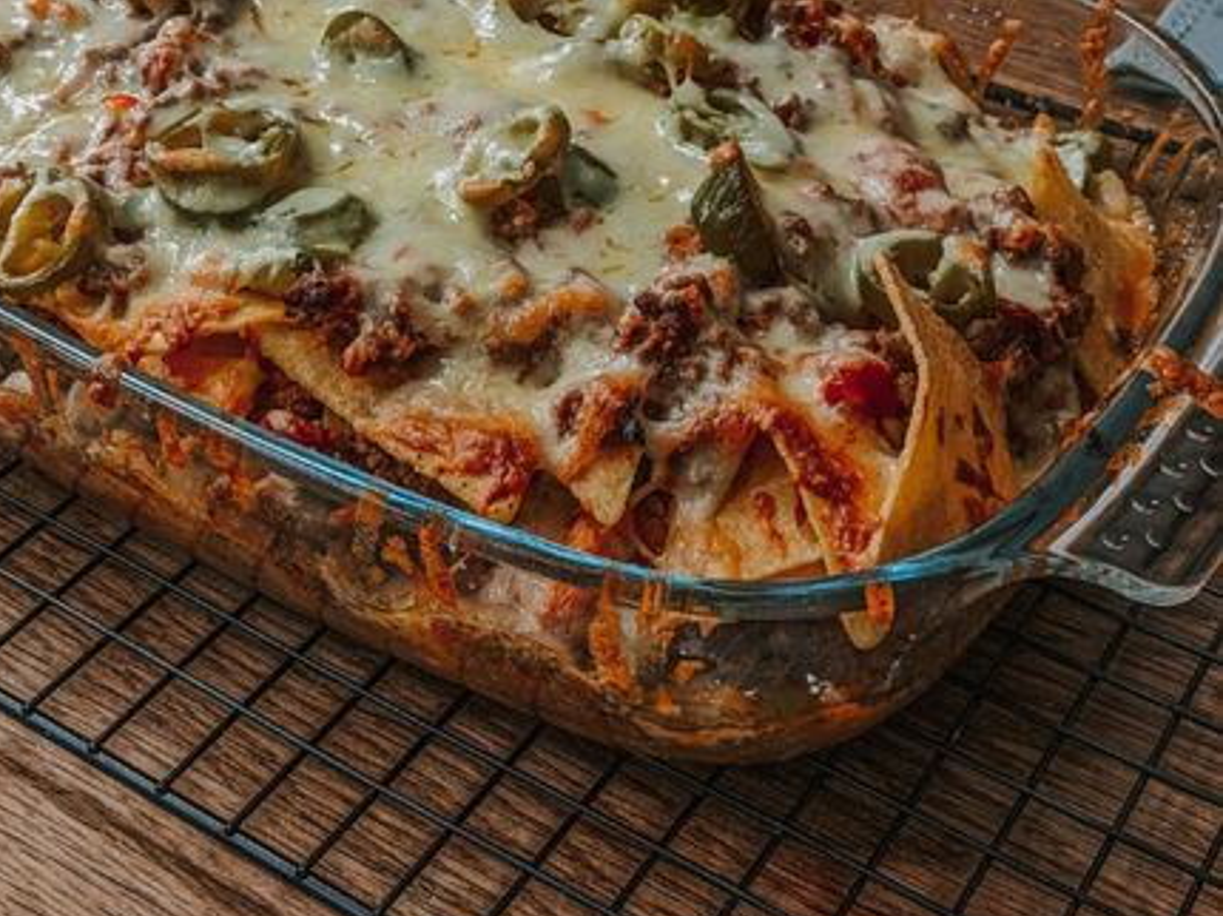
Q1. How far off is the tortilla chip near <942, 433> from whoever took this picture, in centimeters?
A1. 76

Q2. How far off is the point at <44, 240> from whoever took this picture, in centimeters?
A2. 81

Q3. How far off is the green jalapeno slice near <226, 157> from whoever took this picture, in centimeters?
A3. 82

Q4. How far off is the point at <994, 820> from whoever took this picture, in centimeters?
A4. 76

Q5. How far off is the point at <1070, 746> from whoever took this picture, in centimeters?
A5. 78

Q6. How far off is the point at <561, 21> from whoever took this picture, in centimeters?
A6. 90

